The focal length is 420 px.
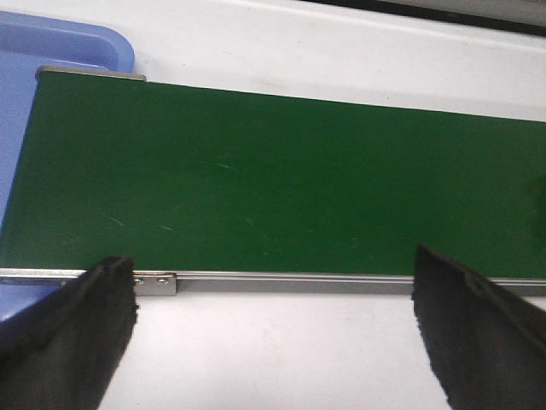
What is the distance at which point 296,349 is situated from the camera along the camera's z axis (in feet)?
1.071

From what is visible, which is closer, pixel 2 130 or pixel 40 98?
pixel 40 98

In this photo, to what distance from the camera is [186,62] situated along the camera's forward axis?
421 millimetres

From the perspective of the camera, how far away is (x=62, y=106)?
307 millimetres

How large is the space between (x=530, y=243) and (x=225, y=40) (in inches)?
13.42

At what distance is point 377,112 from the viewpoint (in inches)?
14.26

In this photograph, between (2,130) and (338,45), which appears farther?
(338,45)

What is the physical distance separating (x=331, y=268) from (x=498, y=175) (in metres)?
0.176

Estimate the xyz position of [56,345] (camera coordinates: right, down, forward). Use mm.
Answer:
(-36, 26, 69)

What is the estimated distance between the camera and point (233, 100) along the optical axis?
338 mm

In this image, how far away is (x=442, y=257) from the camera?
93 millimetres

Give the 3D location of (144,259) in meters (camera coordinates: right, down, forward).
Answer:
(-0.084, 0.048, 0.274)

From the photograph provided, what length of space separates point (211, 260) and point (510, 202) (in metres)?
0.251

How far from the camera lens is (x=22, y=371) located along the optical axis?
61 millimetres

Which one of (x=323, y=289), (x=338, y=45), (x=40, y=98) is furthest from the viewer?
(x=338, y=45)

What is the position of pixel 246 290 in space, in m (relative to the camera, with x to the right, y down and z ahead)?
(-0.022, 0.084, 0.337)

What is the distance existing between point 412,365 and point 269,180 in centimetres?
18.8

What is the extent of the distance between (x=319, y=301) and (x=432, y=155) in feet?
0.506

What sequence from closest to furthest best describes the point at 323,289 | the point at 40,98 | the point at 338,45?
the point at 40,98 → the point at 323,289 → the point at 338,45

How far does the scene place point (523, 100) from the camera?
49.0 cm

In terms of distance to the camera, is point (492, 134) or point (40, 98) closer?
point (40, 98)

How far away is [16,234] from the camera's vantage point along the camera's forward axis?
26.6cm

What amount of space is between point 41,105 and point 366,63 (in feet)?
1.070
